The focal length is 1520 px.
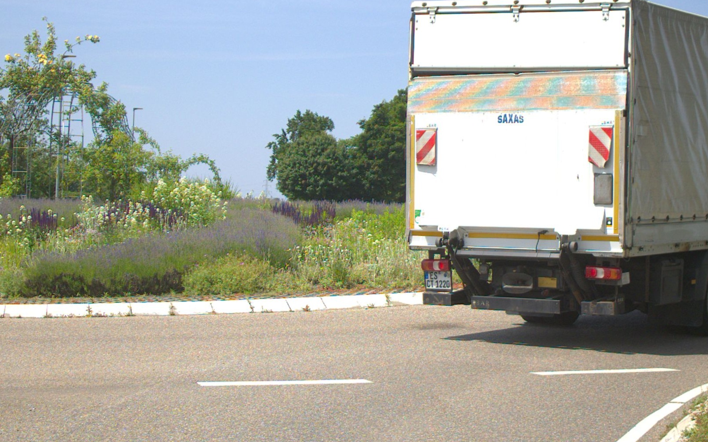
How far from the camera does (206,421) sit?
1045 centimetres

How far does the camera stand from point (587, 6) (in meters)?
15.1

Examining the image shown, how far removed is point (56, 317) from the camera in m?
18.4

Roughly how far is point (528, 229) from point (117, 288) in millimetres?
6654

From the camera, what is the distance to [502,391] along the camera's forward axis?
1244cm

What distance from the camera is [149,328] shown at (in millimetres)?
17389

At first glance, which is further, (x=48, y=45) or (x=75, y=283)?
(x=48, y=45)

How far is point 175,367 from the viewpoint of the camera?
13.8 meters

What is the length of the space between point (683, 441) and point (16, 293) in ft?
38.4

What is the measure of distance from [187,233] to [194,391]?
9.06 meters

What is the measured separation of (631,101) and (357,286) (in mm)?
7191

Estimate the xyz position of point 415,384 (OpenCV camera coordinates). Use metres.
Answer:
(0.53, 1.38, 12.87)

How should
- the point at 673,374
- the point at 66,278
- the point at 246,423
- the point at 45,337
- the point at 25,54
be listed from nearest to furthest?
1. the point at 246,423
2. the point at 673,374
3. the point at 45,337
4. the point at 66,278
5. the point at 25,54

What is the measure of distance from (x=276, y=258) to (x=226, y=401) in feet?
32.8

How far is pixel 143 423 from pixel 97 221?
43.7 ft

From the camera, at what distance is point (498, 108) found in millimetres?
15595

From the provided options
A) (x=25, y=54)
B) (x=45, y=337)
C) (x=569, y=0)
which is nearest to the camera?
(x=569, y=0)

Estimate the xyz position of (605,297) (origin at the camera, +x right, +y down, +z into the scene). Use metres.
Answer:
(2.57, 0.78, 15.58)

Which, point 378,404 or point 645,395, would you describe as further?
point 645,395

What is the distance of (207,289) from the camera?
66.0ft

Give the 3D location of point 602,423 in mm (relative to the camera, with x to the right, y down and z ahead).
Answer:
(1780, 1440, 10872)

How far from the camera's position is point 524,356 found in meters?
15.2

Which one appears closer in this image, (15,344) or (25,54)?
(15,344)
